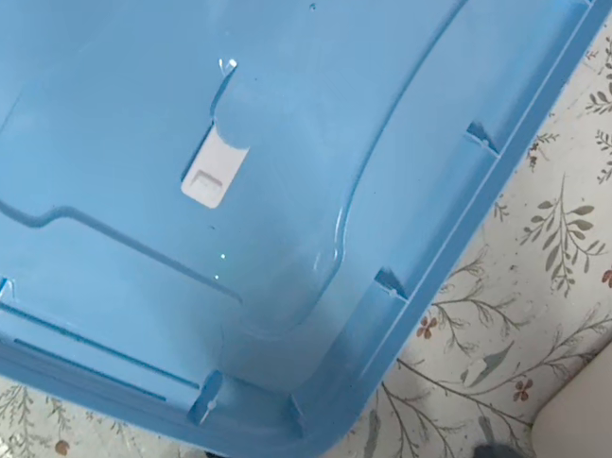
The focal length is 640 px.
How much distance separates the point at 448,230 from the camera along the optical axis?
1.034 feet

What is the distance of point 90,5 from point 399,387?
24.0cm

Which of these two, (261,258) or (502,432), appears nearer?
(261,258)

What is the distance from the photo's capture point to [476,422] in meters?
0.390

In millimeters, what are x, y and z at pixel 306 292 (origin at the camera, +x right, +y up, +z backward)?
(-3, -24, -291)

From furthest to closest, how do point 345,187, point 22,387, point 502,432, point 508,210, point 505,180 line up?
point 502,432 → point 508,210 → point 505,180 → point 345,187 → point 22,387

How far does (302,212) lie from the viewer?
27.4 cm

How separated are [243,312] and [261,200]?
48 millimetres

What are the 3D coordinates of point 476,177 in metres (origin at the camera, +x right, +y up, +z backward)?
(0.075, 0.025, -0.313)

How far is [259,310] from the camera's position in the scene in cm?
28.3

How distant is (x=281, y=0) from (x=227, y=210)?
0.080 m

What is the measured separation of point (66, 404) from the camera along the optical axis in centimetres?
26.0

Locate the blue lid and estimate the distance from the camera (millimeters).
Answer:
(260, 1), 228 millimeters

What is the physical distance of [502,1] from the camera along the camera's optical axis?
0.284 m

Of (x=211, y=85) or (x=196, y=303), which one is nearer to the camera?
(x=211, y=85)

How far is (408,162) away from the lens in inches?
11.48

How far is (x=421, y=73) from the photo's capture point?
0.277 m

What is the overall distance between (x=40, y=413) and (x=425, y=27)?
0.216m
